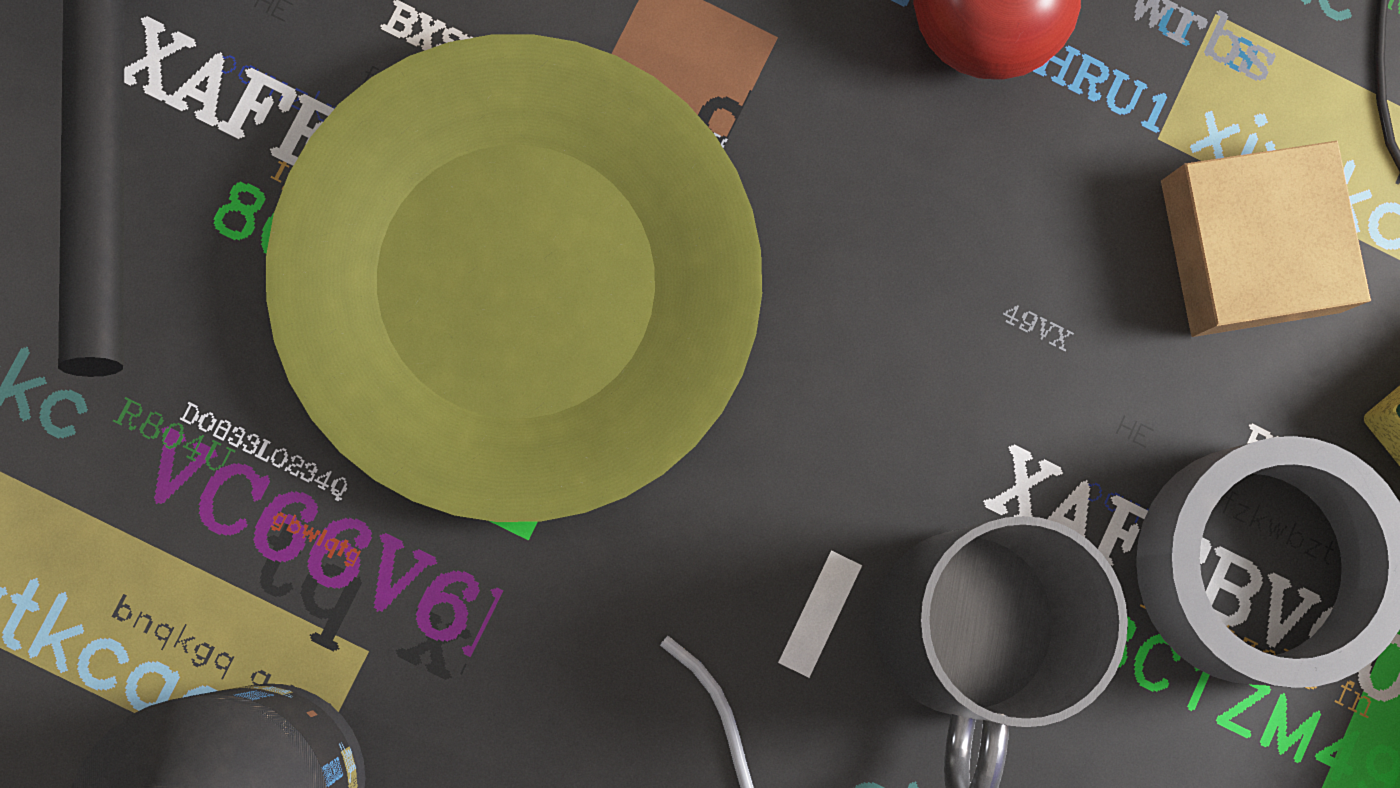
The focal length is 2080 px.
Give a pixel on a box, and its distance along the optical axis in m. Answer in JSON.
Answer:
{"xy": [1265, 238], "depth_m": 0.841}

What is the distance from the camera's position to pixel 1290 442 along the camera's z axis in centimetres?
81.8

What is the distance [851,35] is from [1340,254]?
8.64 inches

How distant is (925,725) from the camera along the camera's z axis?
2.760 ft

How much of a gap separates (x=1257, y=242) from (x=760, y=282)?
202mm

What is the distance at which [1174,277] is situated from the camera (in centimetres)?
87.1

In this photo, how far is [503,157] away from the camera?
850mm

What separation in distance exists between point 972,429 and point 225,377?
304 mm

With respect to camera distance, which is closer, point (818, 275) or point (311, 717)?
point (311, 717)

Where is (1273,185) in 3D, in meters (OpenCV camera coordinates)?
(0.233, -0.085, 0.844)

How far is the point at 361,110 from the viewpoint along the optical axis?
2.739 feet

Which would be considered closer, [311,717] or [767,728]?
[311,717]

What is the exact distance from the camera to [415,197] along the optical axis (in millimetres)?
845

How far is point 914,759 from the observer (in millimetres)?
839

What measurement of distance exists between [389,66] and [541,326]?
0.410 feet

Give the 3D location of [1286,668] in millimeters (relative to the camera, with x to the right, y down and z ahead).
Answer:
(228, 107, 807)

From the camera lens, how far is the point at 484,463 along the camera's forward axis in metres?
0.827
